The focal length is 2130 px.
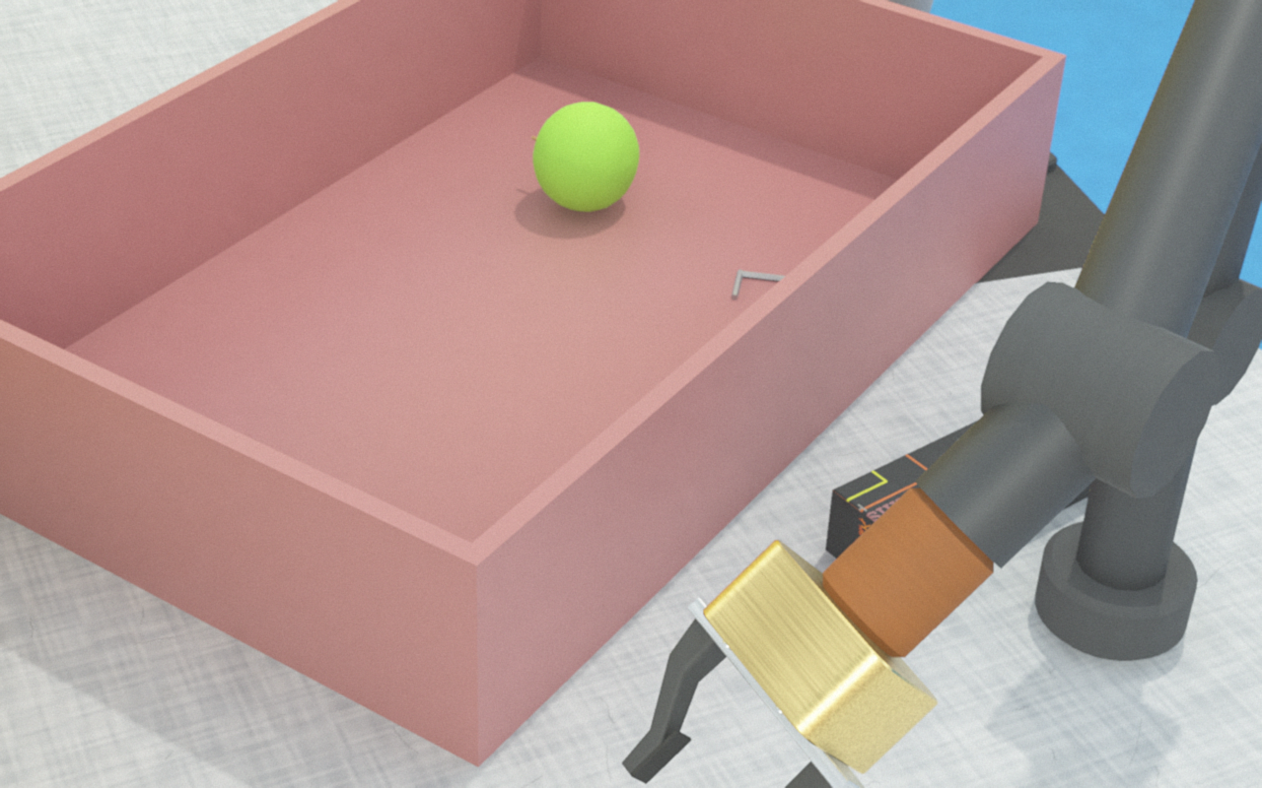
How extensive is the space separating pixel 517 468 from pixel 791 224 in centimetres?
31.0

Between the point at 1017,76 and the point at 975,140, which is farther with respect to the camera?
the point at 1017,76

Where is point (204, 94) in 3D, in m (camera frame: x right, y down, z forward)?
(-0.249, -0.175, 1.245)

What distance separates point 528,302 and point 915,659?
0.362 metres

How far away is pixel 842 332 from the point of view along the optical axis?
1.159 meters

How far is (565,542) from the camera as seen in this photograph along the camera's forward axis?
0.963 metres

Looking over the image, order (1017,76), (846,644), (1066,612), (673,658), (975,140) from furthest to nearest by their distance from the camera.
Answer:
(1017,76) > (975,140) > (1066,612) > (673,658) > (846,644)

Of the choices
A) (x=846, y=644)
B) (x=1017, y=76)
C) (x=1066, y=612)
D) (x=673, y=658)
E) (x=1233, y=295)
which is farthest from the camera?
(x=1017, y=76)

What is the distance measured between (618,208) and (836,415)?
0.251m

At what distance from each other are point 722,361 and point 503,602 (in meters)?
0.181

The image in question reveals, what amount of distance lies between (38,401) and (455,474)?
8.83 inches

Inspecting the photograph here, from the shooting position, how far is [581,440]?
1168 mm

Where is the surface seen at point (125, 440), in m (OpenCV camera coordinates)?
(-0.238, 0.022, 1.005)

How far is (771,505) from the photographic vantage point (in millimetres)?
1133

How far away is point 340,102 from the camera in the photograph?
1.359 meters

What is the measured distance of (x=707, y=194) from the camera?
1.390 meters

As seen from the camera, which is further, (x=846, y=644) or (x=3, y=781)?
(x=3, y=781)

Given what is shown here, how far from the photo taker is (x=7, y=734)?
976mm

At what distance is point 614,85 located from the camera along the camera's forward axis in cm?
150.9

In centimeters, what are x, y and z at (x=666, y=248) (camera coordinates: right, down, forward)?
(2.2, -9.1, 133.3)

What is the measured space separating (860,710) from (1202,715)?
1.108 ft

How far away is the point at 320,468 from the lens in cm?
114.0

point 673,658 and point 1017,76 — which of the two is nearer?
point 673,658
